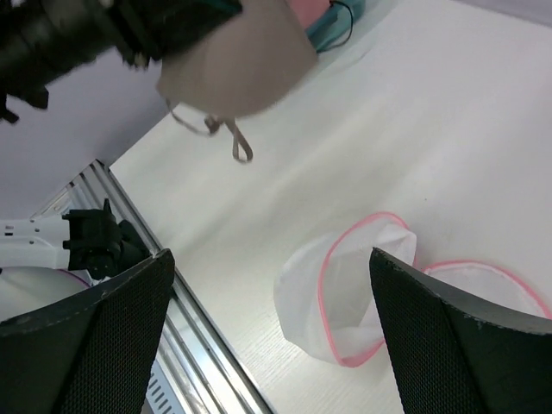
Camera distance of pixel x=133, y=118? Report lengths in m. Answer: 0.77 metres
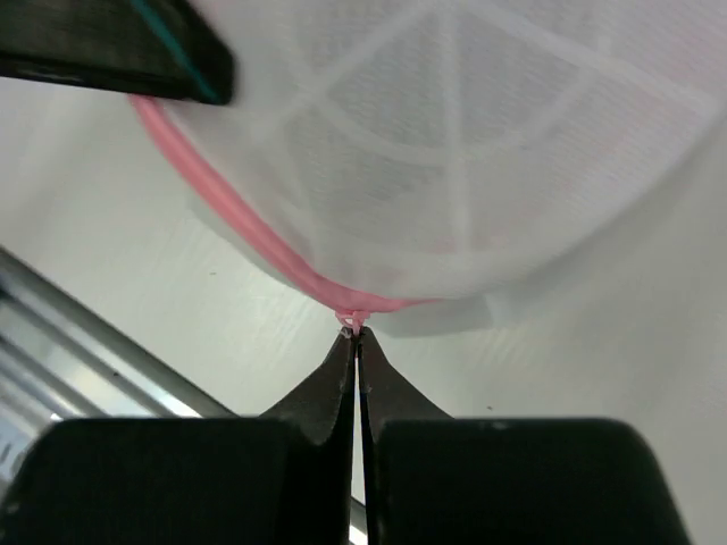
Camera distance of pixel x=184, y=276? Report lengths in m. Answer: 0.28 metres
